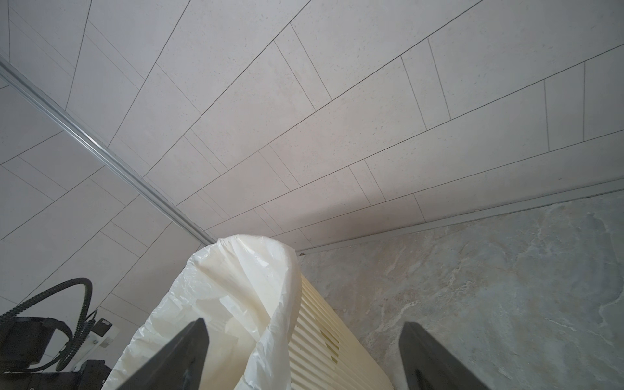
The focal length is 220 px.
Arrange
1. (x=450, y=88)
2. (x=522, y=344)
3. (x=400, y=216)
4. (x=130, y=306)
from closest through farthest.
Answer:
(x=522, y=344), (x=450, y=88), (x=400, y=216), (x=130, y=306)

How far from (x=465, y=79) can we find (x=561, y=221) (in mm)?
262

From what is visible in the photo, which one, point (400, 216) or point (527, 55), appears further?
point (400, 216)

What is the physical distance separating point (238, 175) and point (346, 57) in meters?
0.369

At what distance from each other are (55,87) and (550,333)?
1077 millimetres

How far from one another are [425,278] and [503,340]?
13.3 centimetres

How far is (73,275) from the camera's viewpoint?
1.872ft

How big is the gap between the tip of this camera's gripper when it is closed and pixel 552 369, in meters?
0.367

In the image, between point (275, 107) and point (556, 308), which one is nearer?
point (556, 308)

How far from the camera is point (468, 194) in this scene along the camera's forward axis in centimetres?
45.4

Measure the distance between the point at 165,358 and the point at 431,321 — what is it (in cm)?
42.4

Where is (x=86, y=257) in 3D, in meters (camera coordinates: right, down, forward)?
(-0.591, 0.127, 0.597)

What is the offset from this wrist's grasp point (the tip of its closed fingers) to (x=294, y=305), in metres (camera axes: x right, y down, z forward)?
(-0.007, 0.024, 0.082)

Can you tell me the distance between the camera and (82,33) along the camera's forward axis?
0.442 m

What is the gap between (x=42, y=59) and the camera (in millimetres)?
509

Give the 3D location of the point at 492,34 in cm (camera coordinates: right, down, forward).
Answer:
(25.8, -21.8, 29.7)

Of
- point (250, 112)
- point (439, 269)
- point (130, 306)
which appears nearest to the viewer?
point (439, 269)

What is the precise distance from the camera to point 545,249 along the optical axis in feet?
1.108

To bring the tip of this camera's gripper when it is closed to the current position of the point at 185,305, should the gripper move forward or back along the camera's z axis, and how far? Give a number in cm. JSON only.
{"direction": "forward", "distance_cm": 22.4}

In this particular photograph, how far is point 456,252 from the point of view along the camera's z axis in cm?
41.7

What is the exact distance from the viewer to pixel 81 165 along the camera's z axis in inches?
24.74

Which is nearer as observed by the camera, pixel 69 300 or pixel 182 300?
pixel 182 300

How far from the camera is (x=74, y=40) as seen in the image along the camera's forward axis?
45.7 cm

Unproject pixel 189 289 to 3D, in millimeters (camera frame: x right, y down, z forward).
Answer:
(-167, 114, 324)

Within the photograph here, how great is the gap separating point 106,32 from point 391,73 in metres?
0.545

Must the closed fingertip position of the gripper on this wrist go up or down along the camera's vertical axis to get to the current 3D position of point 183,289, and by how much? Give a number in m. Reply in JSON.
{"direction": "down", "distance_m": 0.062}

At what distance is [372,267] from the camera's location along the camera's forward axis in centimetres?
51.2
